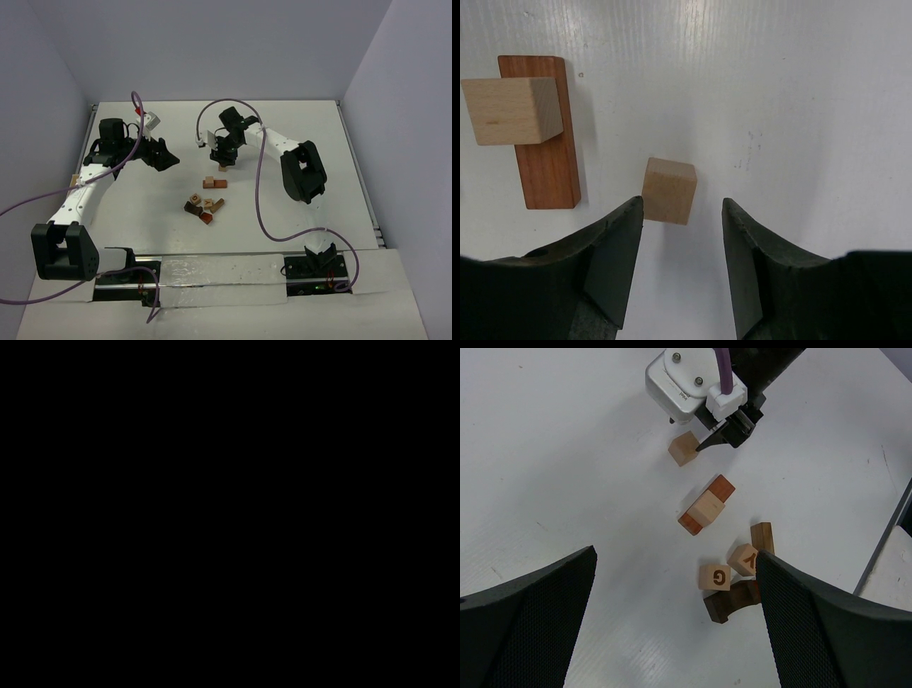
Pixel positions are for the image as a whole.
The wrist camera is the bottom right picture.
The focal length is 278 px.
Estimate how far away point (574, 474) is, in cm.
33.6
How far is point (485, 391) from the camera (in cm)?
32.8
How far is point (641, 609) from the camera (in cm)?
32.2
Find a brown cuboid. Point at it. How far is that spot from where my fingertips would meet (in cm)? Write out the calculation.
Where the fingertips would meet: at (674, 553), depth ≈ 14.9 cm
Brown cuboid: at (762, 537), depth ≈ 36.3 cm
Forward = object depth − fingertip depth = 36.3 − 14.9 = 21.4 cm
Right of the fingertips ≈ 10.8 cm
Down from the fingertips ≈ 0.6 cm
Straight-line distance = √(forward² + right² + down²) = √(21.4² + 10.8² + 0.6²) = 24.0 cm
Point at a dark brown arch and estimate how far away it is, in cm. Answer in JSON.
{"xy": [732, 602], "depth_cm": 34.4}
